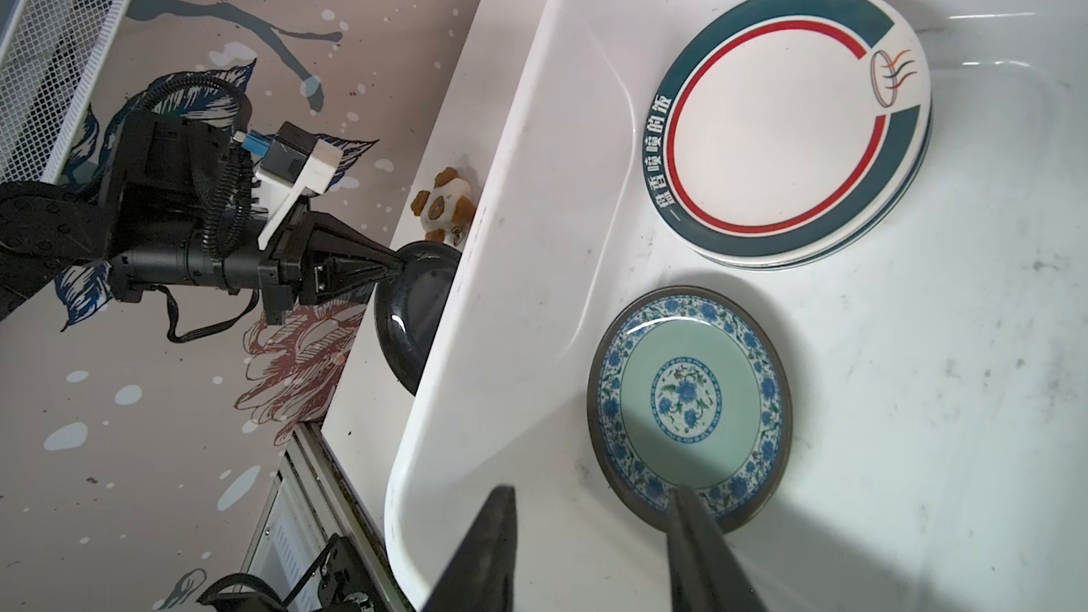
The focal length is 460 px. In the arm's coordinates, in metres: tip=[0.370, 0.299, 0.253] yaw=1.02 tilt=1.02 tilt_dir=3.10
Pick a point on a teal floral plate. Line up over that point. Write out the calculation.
Teal floral plate: pixel (690, 402)
Where the gripper would land: (839, 461)
Error right in the picture: about -0.088 m
Error up in the picture: about 0.035 m
Picture right, in the arm's axes = (cos(yaw), sin(yaw)) = (cos(1.02), sin(1.02)) = (0.523, 0.852)
Picture up, in the arm's axes = (-sin(yaw), cos(yaw)) = (-0.852, 0.523)
Move = error right * picture right + error up * picture up = -0.088 * (0.523, 0.852) + 0.035 * (-0.852, 0.523) = (-0.076, -0.057) m
Target = tip + move = (0.370, 0.299) + (-0.076, -0.057) = (0.294, 0.242) m
Length of the move = sqrt((-0.076)^2 + (-0.057)^2) = 0.095 m
Lined up already (within 0.02 m)? 0.095 >= 0.02, so no
